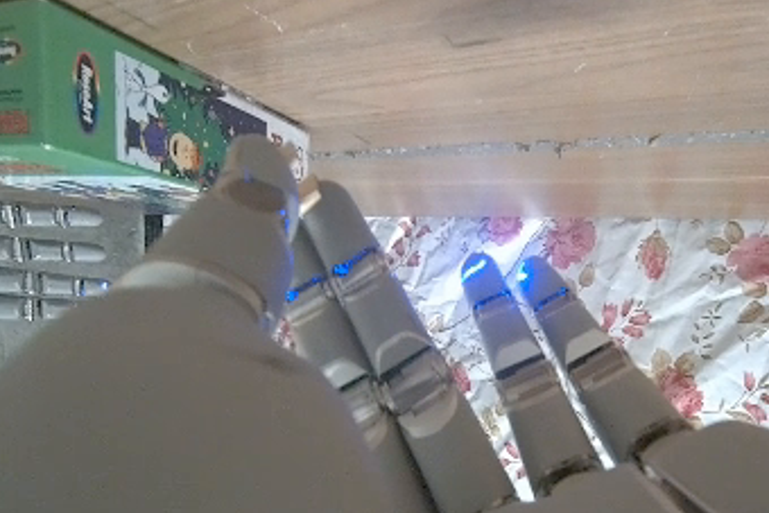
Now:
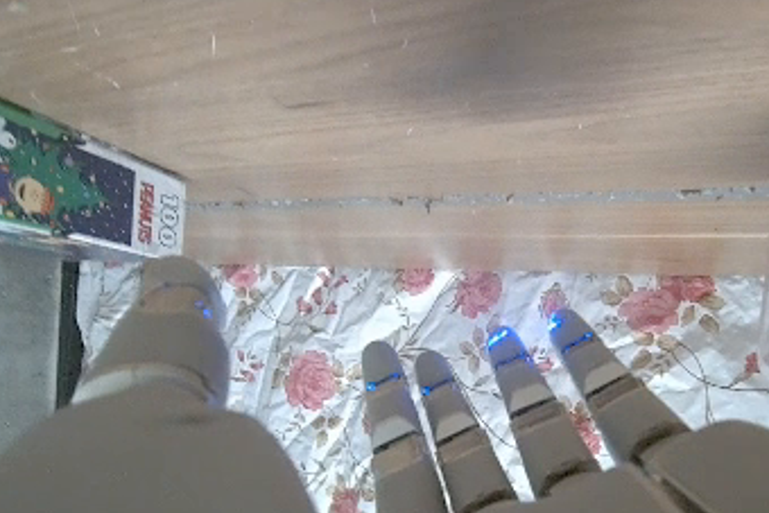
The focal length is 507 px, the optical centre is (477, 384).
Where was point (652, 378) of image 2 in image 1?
[764, 333]
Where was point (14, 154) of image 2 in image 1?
[168, 109]
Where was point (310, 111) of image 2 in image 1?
[478, 50]
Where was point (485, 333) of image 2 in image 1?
[577, 284]
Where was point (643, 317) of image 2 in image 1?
[755, 266]
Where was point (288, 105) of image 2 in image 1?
[457, 43]
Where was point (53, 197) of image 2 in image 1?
[200, 153]
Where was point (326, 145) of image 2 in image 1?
[475, 87]
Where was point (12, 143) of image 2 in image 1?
[165, 97]
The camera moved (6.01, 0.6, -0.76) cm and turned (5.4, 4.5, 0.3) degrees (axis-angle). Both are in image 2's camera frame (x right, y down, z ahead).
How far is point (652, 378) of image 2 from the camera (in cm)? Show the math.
Same point in image 1: (764, 333)
Lens distortion: small
With the camera's turn undone = (764, 333) rotated by (-5.4, -4.5, -0.3) degrees = (712, 381)
Disparity in x = 712 − 652 = 60 px
Pixels from centre = 712 − 477 = 235 px
Depth = (focal length × move right − pixels from centre × move ahead) / disparity = (507 × 6.01 − 235 × (-0.76)) / 60 = (3047.07 − (-178.6)) / 60 = 3225.67 / 60 = 53.8 cm
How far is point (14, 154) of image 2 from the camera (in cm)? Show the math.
Same point in image 1: (168, 109)
Lens distortion: small, but non-square pixels can throw off triangulation
Depth by eye ≈ 25.4 cm
